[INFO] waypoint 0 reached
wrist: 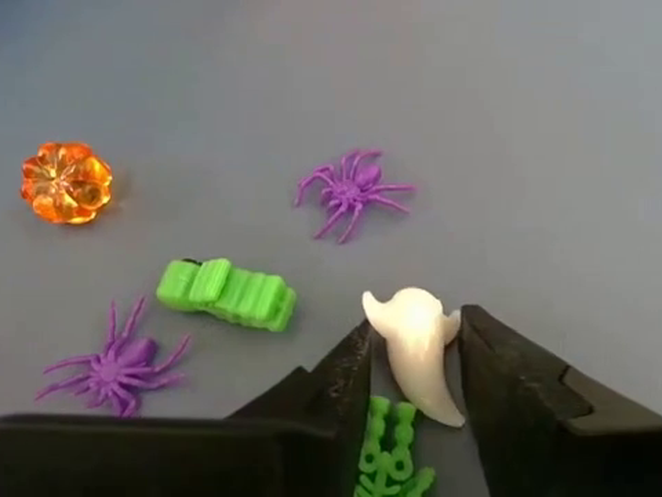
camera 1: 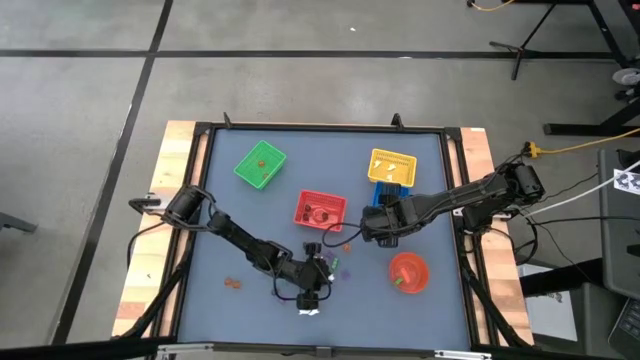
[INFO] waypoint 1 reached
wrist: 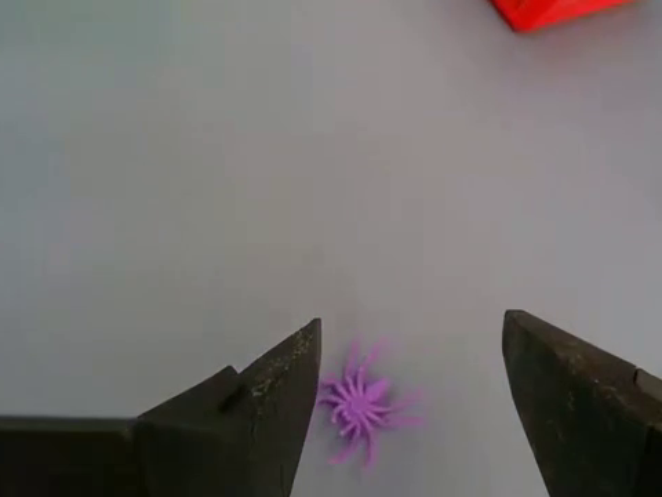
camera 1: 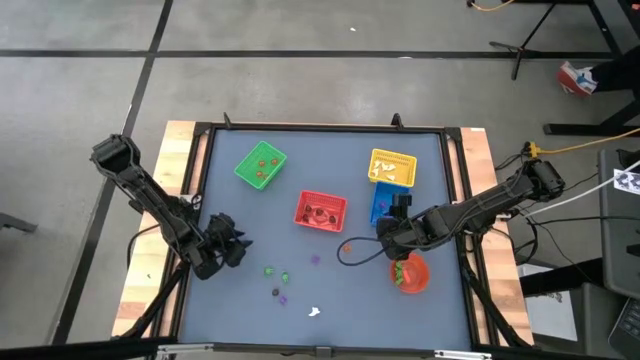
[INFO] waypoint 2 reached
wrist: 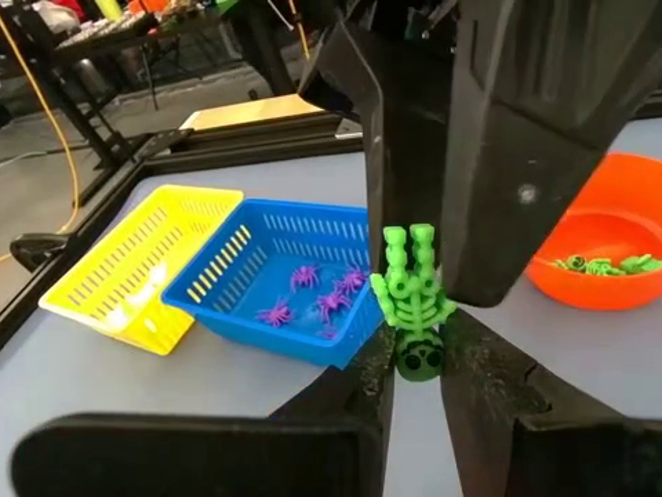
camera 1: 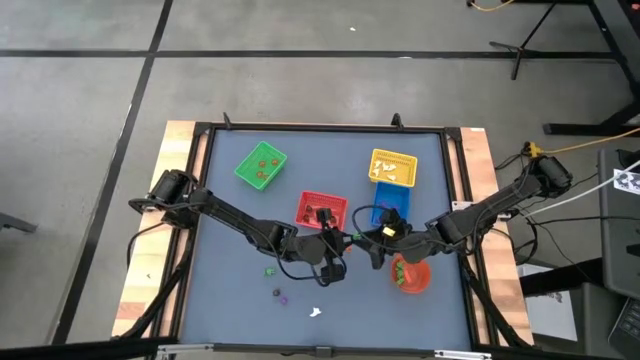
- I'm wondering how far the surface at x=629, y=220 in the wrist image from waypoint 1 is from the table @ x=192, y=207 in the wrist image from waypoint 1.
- 18.6 centimetres
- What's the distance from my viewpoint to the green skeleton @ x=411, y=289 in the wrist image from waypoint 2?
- 9.5 centimetres
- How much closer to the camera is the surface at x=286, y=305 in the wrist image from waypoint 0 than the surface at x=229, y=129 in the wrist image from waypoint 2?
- 50.8 centimetres
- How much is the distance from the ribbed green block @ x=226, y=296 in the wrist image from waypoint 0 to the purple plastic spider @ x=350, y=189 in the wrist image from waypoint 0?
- 4.6 centimetres
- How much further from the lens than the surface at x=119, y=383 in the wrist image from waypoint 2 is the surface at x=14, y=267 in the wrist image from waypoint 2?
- 202.7 centimetres
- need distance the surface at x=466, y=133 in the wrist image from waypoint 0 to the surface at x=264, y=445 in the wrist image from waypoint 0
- 11.8 centimetres
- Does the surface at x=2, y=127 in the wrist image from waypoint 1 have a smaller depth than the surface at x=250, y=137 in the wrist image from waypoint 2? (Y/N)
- Y
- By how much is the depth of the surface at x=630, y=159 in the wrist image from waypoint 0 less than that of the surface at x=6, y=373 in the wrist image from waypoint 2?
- 29.2 centimetres
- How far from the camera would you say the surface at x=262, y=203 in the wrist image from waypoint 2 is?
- 37.3 centimetres
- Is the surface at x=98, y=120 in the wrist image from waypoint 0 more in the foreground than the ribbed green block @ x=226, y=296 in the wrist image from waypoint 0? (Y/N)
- N
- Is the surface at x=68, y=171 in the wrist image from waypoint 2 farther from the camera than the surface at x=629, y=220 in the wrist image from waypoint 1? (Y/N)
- Y
